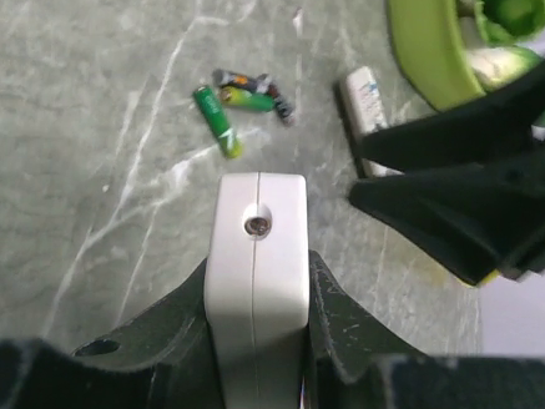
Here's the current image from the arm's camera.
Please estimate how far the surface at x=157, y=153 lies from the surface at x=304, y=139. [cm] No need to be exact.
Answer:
approximately 15cm
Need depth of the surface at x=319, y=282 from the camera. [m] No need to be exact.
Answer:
approximately 0.12m
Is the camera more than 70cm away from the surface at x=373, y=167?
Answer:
no
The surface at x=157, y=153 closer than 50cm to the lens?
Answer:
yes
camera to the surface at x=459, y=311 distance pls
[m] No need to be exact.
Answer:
approximately 0.69m
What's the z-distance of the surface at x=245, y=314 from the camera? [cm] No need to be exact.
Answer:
approximately 9cm
